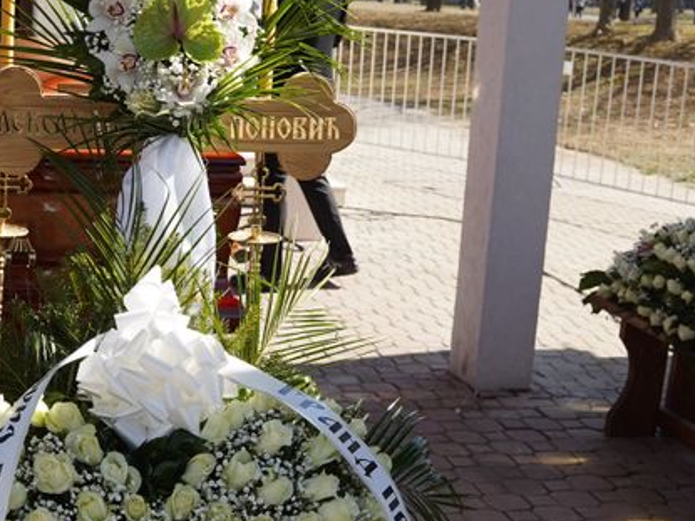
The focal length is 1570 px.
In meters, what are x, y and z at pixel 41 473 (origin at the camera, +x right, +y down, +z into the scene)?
(-0.54, 0.37, 2.71)

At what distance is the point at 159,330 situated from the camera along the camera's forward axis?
278cm

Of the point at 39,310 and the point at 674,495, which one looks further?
the point at 674,495

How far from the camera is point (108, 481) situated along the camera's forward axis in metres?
2.74

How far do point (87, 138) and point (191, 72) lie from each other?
1.30ft

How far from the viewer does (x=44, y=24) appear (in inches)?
168

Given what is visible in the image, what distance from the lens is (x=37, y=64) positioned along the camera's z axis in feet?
12.6

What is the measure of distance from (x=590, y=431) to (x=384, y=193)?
282 inches

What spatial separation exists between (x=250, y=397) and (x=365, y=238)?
872 cm

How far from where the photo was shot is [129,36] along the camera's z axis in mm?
3657

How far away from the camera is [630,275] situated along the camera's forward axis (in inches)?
266

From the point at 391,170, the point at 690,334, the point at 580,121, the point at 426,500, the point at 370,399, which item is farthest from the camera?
the point at 580,121

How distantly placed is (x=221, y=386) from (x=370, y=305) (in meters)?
6.45

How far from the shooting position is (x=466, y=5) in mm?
51503

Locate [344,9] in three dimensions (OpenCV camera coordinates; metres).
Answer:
(-0.01, -0.66, 4.18)

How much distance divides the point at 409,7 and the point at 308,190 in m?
34.9

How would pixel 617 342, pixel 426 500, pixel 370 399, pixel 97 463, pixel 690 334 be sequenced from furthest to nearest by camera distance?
pixel 617 342, pixel 370 399, pixel 690 334, pixel 426 500, pixel 97 463

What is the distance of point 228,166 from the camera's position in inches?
231

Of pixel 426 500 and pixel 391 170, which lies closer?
pixel 426 500

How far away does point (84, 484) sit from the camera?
9.02 ft

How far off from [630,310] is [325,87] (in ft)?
7.85

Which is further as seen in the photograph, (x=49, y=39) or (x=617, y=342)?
(x=617, y=342)

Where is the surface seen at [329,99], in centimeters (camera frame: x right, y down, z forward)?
(-6, -49, 482)
